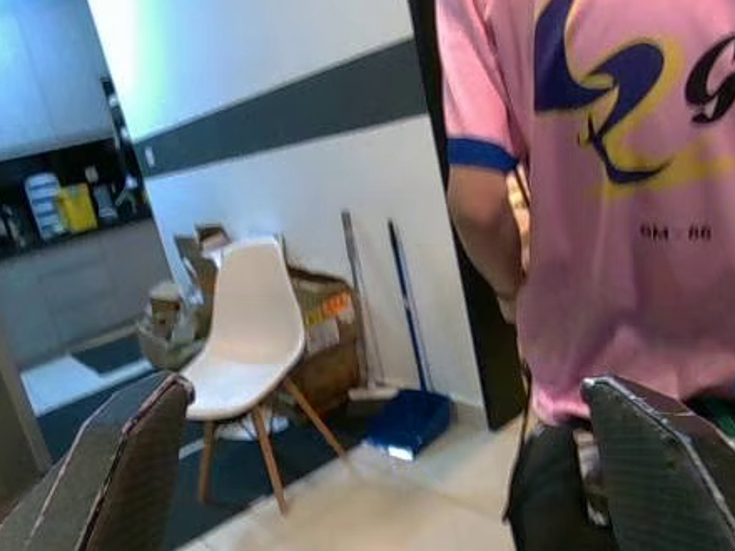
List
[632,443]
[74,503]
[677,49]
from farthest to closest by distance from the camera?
[677,49], [632,443], [74,503]

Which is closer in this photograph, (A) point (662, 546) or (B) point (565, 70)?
(A) point (662, 546)

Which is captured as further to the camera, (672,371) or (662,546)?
(672,371)

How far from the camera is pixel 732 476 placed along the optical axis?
0.259 ft

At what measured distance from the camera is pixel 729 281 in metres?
0.649

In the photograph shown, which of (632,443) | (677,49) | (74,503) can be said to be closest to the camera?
(74,503)

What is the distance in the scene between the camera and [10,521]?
0.072 metres

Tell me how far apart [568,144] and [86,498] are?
0.659 m

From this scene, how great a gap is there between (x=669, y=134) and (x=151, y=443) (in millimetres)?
625

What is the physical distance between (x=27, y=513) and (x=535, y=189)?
71.3cm

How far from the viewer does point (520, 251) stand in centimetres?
79.5

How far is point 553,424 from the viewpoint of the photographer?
80.5cm

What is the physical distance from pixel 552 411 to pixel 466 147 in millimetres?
329

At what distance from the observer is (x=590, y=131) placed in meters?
0.659

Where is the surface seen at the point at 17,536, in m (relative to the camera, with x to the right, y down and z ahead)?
(-0.037, 0.028, 0.069)

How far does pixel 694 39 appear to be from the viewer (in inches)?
23.46

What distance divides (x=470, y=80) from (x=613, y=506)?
681mm

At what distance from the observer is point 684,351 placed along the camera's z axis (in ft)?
2.299

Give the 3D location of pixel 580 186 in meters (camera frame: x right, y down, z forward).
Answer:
(0.208, -0.087, 0.680)

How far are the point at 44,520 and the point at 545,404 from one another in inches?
32.25

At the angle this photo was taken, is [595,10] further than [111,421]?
Yes

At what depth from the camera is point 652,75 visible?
2.023ft

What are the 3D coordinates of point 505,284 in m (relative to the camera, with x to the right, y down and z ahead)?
(0.166, 0.012, 0.837)
